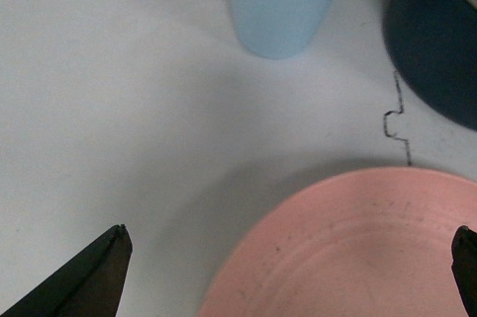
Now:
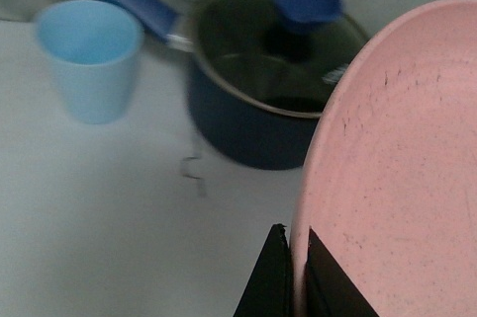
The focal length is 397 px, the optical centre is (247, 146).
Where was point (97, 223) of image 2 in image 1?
[279, 188]
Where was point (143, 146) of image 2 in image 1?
[331, 92]
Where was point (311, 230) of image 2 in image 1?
on the gripper
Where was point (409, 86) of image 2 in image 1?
out of view
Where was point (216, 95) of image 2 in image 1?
[464, 28]
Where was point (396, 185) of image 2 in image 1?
out of view
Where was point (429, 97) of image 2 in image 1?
out of view
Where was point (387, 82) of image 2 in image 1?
out of view
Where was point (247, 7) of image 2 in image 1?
out of view
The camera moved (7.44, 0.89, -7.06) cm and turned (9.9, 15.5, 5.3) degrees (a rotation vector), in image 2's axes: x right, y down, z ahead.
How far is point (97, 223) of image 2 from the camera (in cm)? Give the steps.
Same point in image 1: (279, 188)
Lens distortion: small
With the camera's turn undone = (279, 188) rotated by (-9.9, -15.5, -5.3) degrees = (177, 263)
Parallax in x = 177 - 97 = 80 px
Pixels from centre = 177 - 247 = -70 px
Depth = (focal length * move right - pixels from centre * move ahead) / parallax = (397 * 7.44 - (-70) * (-7.06)) / 80 = (2953.68 - 494.2) / 80 = 2459.48 / 80 = 30.7 cm
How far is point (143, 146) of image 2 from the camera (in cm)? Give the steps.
Same point in image 1: (331, 92)
Lens distortion: small
With the camera's turn undone = (331, 92) rotated by (-9.9, -15.5, -5.3) degrees = (220, 159)
Parallax in x = 220 - 143 = 77 px
Pixels from centre = 220 - 247 = -27 px
Depth = (focal length * move right - pixels from centre * move ahead) / parallax = (397 * 7.44 - (-27) * (-7.06)) / 77 = (2953.68 - 190.62) / 77 = 2763.06 / 77 = 35.9 cm
